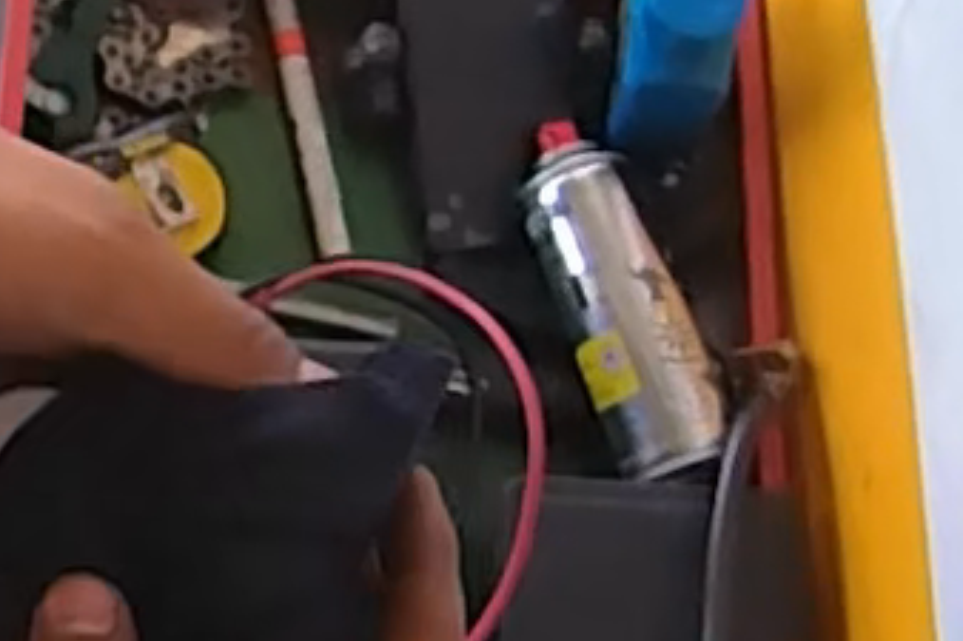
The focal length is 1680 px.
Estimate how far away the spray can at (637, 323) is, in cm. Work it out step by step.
Endpoints: (545, 125), (694, 470)
Actual size ≈ 16.3 cm
Size in the image = sqrt((694 - 545)^2 + (470 - 125)^2) = 376 px
Depth = focal length * actual size / size in the image = 1680 * 16.3 / 376 = 72.8 cm
